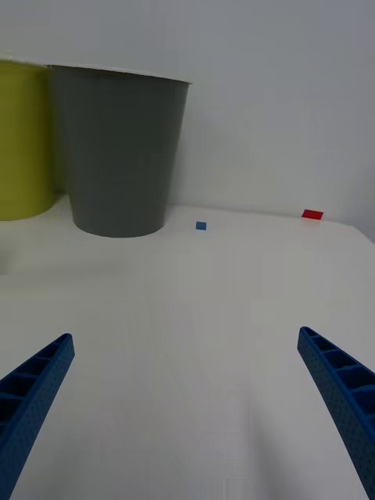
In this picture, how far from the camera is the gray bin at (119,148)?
It's 16.3 in away.
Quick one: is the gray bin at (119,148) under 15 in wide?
Yes.
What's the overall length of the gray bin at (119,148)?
It comes to about 9.0 in.
